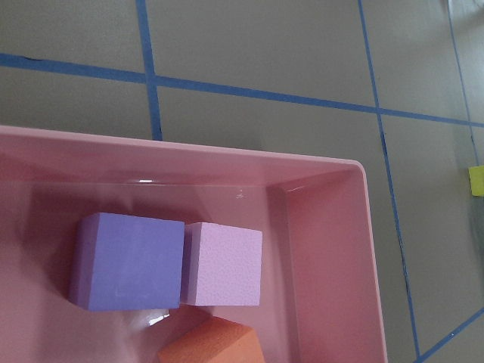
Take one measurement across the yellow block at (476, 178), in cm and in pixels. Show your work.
Physical span ~ 6.6 cm
Edges: (476, 166), (476, 196)
Span in the image = 196 - 166 = 30 px
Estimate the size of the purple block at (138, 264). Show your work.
Physical span ~ 7.6 cm
Edges: (74, 259), (181, 268)
Span in the image = sqrt((181 - 74)**2 + (268 - 259)**2) = 107 px
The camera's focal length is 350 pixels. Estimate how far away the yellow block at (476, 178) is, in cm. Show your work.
Distance from the camera = focal length * physical span / span in the image = 350 * 6.6 / 30 = 77.0 cm
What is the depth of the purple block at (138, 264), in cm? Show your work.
Distance from the camera = focal length * physical span / span in the image = 350 * 7.6 / 107 = 24.9 cm
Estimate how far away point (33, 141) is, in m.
0.175
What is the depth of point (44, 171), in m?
0.232
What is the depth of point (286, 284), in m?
0.391
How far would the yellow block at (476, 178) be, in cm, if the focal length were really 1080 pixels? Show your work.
Distance from the camera = focal length * physical span / span in the image = 1080 * 6.6 / 30 = 237.6 cm
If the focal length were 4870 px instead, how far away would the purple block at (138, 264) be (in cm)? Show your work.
Distance from the camera = focal length * physical span / span in the image = 4870 * 7.6 / 107 = 345.9 cm
